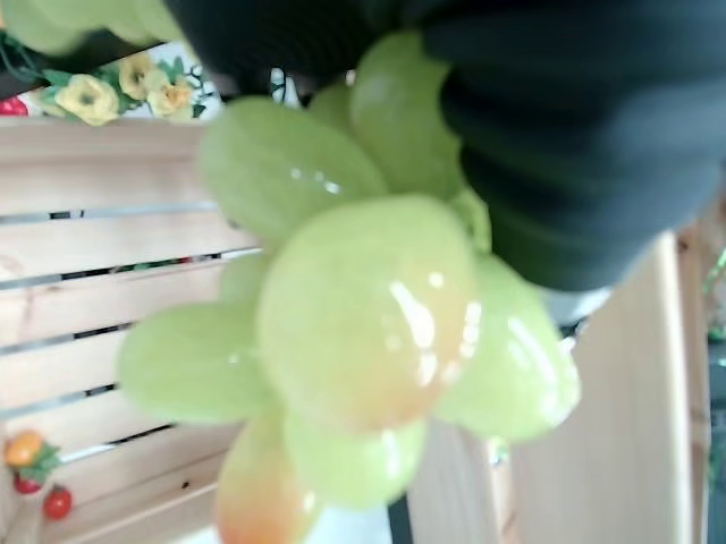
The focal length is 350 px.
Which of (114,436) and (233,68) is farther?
(114,436)

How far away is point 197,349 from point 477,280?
50 mm

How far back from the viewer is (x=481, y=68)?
0.050 m

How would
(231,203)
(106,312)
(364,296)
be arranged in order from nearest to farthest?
(364,296), (231,203), (106,312)

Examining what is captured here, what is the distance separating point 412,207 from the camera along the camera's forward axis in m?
0.052

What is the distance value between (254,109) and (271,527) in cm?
8.3

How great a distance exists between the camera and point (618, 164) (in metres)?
0.045

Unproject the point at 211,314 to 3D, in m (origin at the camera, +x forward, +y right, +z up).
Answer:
(0.068, -0.030, -0.004)

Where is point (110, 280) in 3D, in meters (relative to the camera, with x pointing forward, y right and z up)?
(0.383, -0.279, 0.012)

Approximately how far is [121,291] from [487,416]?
440 mm

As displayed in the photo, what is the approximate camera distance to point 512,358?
0.056m

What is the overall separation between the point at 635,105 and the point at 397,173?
37mm

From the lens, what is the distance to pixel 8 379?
33.8cm

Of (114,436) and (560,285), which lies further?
(114,436)

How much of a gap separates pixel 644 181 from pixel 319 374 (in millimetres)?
50

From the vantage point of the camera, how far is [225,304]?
70mm

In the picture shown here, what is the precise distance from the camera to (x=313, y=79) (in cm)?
7.9

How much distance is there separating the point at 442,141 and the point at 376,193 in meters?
0.014

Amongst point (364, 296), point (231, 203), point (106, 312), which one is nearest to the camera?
point (364, 296)

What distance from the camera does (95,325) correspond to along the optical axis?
1.237ft

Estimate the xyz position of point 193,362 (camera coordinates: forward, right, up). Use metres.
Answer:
(0.064, -0.032, -0.013)

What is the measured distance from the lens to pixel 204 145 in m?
0.070

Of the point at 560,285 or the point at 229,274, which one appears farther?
the point at 229,274
